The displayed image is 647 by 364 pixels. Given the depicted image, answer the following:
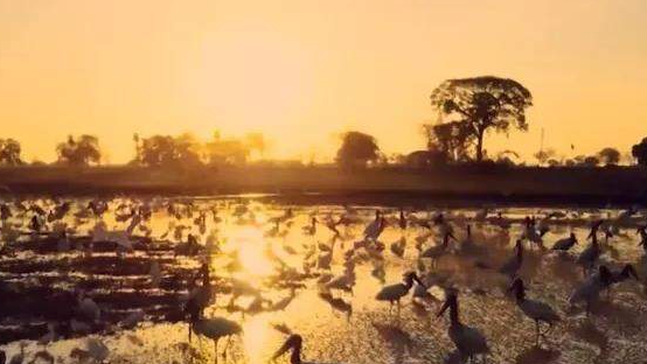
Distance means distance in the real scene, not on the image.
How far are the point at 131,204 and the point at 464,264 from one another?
27.5m

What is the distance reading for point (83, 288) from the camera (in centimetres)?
1757

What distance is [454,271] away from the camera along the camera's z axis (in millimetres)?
20229

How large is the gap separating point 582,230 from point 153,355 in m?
22.6

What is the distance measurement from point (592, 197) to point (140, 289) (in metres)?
40.6

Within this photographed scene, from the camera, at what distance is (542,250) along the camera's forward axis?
2432 centimetres

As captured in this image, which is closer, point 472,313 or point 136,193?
point 472,313

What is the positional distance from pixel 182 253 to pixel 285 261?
4.63 metres

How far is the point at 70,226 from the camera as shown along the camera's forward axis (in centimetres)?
3287

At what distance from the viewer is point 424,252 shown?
2079cm

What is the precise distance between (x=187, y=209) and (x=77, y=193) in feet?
77.8

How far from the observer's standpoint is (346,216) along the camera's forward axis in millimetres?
37177

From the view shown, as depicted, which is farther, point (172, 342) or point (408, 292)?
point (408, 292)

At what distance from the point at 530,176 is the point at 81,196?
113 ft

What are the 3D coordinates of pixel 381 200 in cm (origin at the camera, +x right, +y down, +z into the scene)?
(353, 110, 5115)

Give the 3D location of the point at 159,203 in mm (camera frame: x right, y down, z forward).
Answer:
(-9373, 1234, 47685)

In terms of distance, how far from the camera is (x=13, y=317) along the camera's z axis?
14284 millimetres

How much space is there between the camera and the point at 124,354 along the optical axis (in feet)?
39.0

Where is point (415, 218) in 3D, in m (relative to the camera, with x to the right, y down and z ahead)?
(3.88, 1.56, 35.56)

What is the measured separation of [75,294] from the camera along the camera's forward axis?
16.7m

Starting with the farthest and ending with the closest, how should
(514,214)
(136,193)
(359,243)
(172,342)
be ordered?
(136,193), (514,214), (359,243), (172,342)

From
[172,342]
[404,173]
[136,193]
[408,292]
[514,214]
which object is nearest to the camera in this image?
[172,342]

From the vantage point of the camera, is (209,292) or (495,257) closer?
(209,292)
